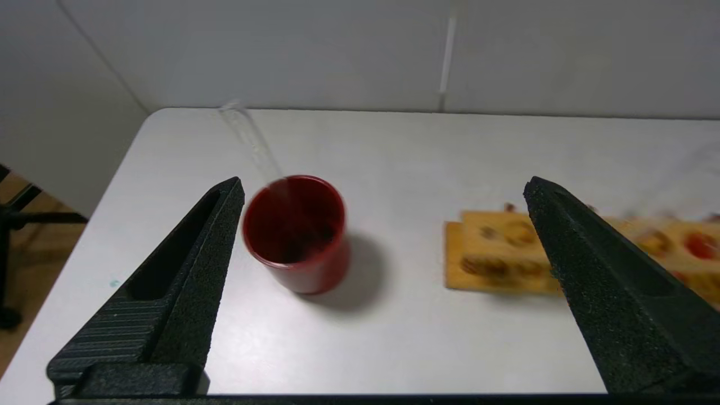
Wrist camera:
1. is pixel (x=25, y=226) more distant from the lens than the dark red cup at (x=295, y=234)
yep
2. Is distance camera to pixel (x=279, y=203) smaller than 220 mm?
nope
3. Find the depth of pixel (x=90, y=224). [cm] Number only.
40.8
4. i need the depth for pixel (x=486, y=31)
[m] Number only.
0.352
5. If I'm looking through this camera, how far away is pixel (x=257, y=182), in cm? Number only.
42.2
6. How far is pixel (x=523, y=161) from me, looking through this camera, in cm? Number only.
40.6
